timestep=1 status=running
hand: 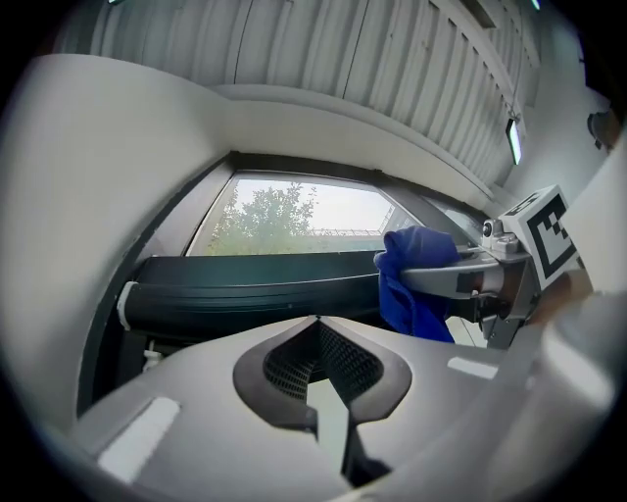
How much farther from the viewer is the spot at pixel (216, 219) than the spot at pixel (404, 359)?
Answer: approximately 14.6 inches
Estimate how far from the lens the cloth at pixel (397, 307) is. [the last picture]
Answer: approximately 6.0 inches
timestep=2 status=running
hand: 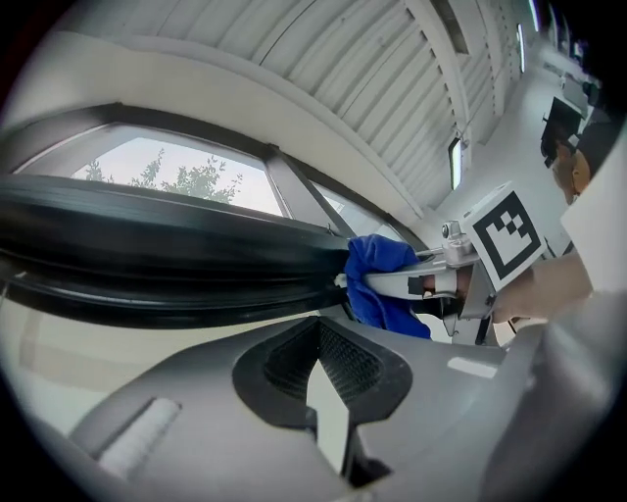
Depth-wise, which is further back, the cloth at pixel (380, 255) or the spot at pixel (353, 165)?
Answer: the spot at pixel (353, 165)
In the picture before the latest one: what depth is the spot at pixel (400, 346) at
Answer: approximately 2.4 inches
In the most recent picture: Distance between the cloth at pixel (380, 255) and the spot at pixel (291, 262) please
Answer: approximately 3.8 inches
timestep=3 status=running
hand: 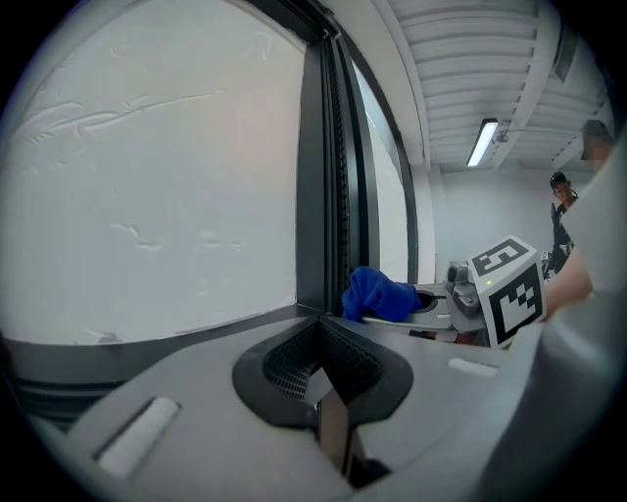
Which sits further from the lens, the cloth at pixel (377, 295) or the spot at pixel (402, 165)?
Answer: the spot at pixel (402, 165)
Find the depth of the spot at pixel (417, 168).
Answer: approximately 88.6 inches
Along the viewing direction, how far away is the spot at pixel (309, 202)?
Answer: approximately 8.3 inches
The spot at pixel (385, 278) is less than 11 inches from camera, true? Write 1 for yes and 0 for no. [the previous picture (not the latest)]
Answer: 1
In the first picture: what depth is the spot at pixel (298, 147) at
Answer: approximately 29.5 inches
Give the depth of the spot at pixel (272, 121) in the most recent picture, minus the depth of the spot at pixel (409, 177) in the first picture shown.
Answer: -34.8 inches
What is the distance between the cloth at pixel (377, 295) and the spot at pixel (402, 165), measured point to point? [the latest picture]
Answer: approximately 87.8 inches
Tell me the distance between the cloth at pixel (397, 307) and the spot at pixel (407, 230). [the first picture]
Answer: approximately 3.5 inches
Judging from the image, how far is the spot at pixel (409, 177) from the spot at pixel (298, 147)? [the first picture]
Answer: approximately 37.6 inches
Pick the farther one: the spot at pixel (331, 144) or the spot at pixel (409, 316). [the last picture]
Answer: the spot at pixel (331, 144)
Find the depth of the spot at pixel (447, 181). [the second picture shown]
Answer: approximately 89.2 inches
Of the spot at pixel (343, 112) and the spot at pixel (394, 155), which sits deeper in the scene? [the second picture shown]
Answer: the spot at pixel (394, 155)
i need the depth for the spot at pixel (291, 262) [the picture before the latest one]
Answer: approximately 5.8 inches
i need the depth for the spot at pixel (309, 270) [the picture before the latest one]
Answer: approximately 6.5 inches
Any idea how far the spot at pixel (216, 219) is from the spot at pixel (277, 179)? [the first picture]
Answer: approximately 18.1 inches
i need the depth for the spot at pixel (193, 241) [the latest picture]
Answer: approximately 4.7 inches
